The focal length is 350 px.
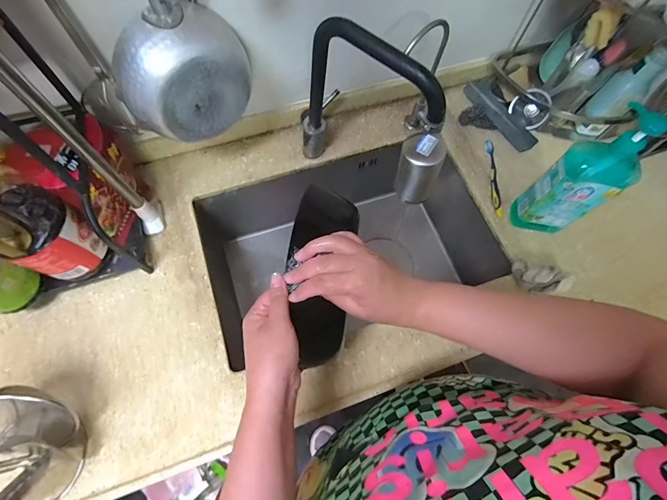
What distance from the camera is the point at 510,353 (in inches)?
14.14

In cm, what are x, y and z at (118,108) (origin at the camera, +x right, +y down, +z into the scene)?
(-34.0, -22.4, 54.6)

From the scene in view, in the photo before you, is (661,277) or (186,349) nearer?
(186,349)

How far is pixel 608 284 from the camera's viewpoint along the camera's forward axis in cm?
65.1

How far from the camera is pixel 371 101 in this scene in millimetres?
762

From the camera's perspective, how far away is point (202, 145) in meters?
0.734

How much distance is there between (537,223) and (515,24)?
44.1cm

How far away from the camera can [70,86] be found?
0.532 m

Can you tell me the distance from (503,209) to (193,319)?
0.629 metres

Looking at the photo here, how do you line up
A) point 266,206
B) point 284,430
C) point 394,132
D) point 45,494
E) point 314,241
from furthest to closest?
point 266,206 → point 394,132 → point 45,494 → point 314,241 → point 284,430

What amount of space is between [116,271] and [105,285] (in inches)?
1.31

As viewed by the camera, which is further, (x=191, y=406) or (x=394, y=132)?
(x=394, y=132)

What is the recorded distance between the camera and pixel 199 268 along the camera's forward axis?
63.8cm

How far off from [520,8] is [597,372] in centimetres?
74.0

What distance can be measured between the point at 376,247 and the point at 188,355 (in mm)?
509

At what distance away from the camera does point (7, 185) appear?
0.428 meters

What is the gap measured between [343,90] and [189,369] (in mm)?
615

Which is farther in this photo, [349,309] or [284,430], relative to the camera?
[349,309]

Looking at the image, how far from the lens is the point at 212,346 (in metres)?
0.586

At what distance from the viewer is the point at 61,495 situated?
0.505m

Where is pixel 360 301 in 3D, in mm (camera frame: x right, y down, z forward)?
(29, 55, 372)

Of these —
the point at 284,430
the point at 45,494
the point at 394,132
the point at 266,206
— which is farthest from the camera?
the point at 266,206

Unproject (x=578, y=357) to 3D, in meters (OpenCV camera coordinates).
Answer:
(0.234, 0.102, 0.329)
